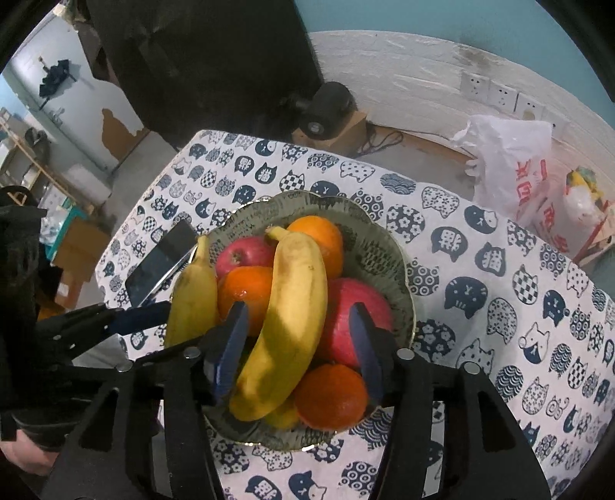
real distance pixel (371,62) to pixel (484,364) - 0.795m
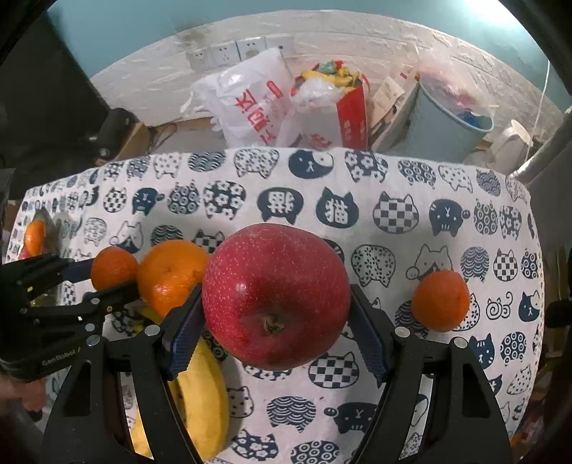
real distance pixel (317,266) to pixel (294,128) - 0.638m
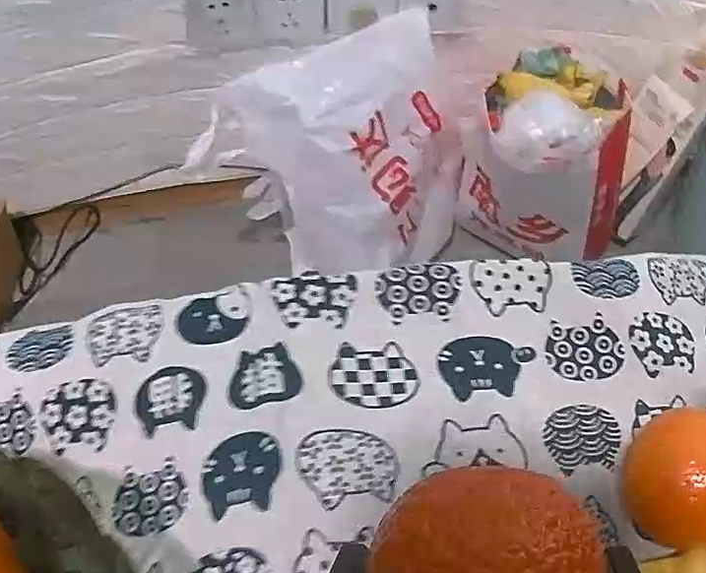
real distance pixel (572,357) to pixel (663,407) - 0.054m
